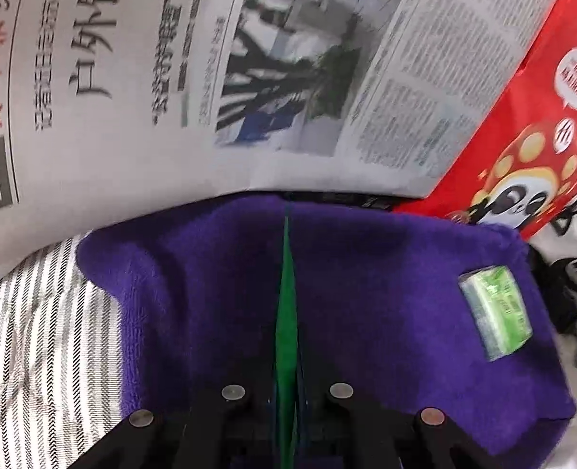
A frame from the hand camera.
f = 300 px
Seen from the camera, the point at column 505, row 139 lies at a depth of 6in.
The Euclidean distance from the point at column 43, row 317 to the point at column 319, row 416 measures 6in.
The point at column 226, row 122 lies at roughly 4in from the camera.
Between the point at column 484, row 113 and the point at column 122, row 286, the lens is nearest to the point at column 122, row 286.
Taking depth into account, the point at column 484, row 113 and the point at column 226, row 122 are 6in apart.
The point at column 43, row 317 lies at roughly 4in from the camera.
